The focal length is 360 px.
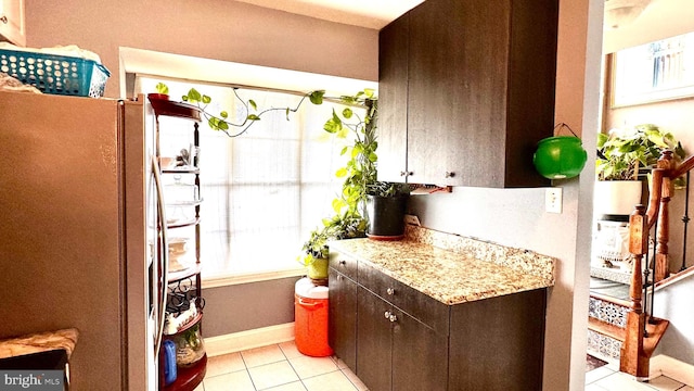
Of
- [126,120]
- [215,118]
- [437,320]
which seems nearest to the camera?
[126,120]

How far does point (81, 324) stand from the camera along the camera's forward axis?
103 cm

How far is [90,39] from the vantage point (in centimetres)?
186

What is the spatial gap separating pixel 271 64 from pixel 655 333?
3.30 meters

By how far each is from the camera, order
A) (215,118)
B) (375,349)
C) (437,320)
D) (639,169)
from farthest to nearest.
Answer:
(639,169), (215,118), (375,349), (437,320)

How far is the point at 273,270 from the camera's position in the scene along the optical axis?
9.71 ft

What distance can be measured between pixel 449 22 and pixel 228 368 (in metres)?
2.70

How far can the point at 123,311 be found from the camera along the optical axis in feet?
3.51

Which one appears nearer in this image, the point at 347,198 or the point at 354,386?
the point at 354,386

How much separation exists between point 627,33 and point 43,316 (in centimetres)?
301

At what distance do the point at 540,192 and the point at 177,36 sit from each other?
7.10ft

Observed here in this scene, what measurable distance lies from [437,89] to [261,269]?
6.32 feet

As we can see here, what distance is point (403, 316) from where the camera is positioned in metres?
1.84

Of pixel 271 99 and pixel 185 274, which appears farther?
pixel 271 99

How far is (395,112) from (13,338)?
2.15 meters

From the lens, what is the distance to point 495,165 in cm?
168

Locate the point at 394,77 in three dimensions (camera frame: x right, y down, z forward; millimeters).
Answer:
(325, -809, 2463)

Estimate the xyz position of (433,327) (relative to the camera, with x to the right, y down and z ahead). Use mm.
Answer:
(395, 604, 1642)

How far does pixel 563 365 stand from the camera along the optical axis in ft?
5.67

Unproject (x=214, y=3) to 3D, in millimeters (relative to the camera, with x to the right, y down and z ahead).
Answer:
(-783, -1129, 2111)

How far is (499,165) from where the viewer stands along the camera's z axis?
65.2 inches

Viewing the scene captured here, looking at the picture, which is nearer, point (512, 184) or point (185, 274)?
point (512, 184)

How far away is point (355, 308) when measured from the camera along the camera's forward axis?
91.2 inches
